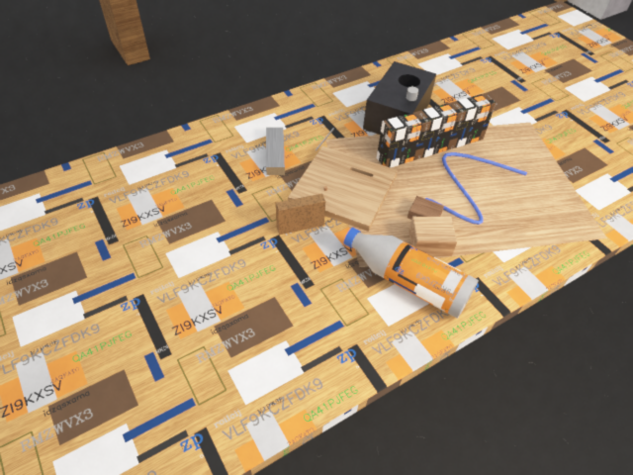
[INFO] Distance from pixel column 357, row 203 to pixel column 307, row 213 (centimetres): 10.1 centimeters
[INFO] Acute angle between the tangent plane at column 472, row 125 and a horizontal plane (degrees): 90°
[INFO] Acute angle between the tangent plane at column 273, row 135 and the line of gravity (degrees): 90°
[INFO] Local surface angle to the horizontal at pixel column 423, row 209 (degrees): 1°
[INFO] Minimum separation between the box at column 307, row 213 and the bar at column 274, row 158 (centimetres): 11.6 centimeters
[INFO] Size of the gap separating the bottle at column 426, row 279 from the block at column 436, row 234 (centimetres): 1.6 centimeters
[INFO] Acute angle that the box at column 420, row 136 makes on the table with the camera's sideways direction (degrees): 25°
